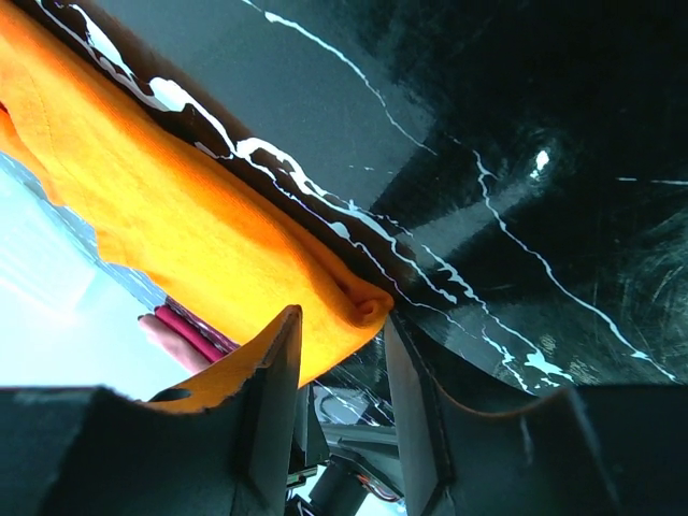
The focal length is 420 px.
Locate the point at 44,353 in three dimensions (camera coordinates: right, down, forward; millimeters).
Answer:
(-549, 163, 752)

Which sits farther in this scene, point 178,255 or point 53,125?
point 178,255

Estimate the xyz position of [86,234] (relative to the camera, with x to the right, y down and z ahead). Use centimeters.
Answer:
(-34.1, -3.6, 54.3)

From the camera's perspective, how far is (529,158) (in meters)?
0.072

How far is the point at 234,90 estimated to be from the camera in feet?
0.359

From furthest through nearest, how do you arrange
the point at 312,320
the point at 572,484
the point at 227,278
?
the point at 227,278 → the point at 312,320 → the point at 572,484

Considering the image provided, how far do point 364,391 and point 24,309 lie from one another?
793 millimetres

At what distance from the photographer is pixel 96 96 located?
144 mm

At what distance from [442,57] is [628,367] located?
8.0 centimetres

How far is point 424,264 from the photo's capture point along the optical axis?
115 millimetres

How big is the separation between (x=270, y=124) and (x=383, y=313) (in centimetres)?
6.7

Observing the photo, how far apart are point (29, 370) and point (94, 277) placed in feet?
0.626

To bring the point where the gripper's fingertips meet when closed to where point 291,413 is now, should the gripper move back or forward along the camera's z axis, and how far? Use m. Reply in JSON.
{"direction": "back", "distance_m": 0.031}

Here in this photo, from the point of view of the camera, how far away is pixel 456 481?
6.1 cm

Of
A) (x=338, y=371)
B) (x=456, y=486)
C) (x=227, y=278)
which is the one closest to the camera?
(x=456, y=486)

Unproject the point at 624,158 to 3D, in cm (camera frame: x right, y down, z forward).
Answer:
(4.1, -1.6, 6.3)

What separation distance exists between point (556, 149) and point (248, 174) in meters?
0.098

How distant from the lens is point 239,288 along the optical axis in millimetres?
208

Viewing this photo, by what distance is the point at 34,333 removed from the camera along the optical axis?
757 millimetres

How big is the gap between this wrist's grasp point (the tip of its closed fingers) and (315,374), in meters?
0.086

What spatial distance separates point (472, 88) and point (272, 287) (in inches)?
5.09

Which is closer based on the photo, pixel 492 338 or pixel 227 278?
pixel 492 338

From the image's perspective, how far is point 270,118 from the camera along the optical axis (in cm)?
10.9

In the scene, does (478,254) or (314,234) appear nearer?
(478,254)

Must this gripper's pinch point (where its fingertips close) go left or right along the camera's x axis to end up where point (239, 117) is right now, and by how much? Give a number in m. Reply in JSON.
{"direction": "left", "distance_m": 0.029}

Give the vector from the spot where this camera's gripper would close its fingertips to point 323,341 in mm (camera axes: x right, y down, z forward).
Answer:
(-9, 14, 32)

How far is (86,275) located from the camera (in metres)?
0.794
